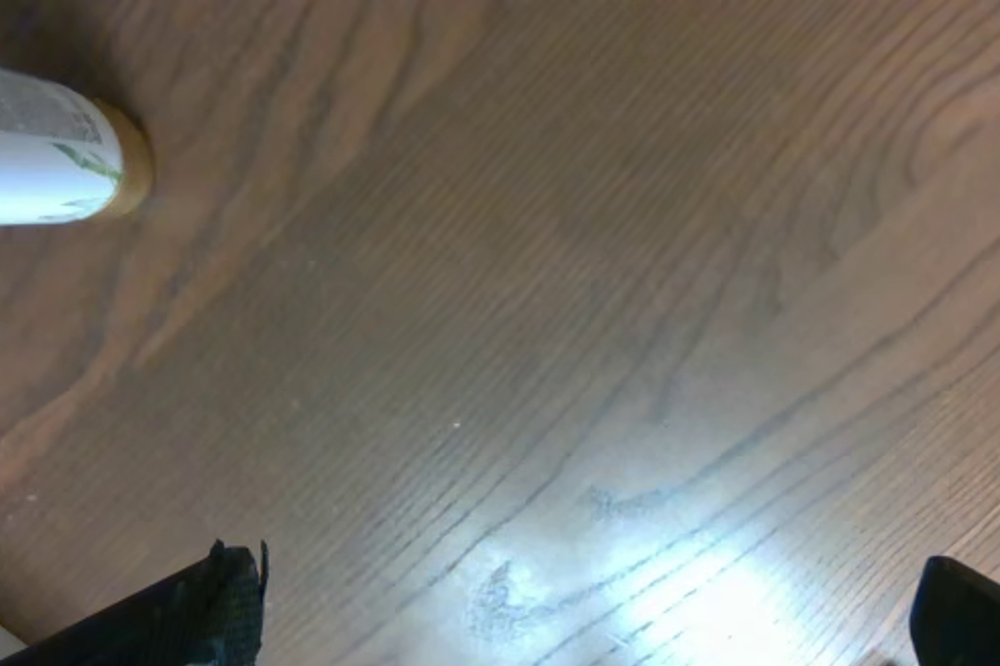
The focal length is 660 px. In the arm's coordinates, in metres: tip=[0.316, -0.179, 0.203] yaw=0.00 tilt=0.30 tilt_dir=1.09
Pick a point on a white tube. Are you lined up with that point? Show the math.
White tube: at (45, 163)
Spot straight below the gripper: (520, 365)
Gap right in the image ≈ -0.147 m
Gap up in the image ≈ 0.078 m
Image right, in the arm's axes = (cos(yaw), sin(yaw)) = (cos(0.00), sin(0.00)) = (1.000, 0.000)
Image up, in the arm's axes = (-sin(yaw), cos(yaw)) = (0.000, 1.000)
Move = gap right * image right + gap up * image up = -0.147 * (1.000, 0.000) + 0.078 * (0.000, 1.000) = (-0.147, 0.078) m
Target = tip + move = (0.316, -0.179) + (-0.147, 0.078) = (0.169, -0.101) m
Distance to move = sqrt((-0.147)^2 + 0.078^2) = 0.166 m
Lined up (within 0.02 m)? 0.166 >= 0.02, so no
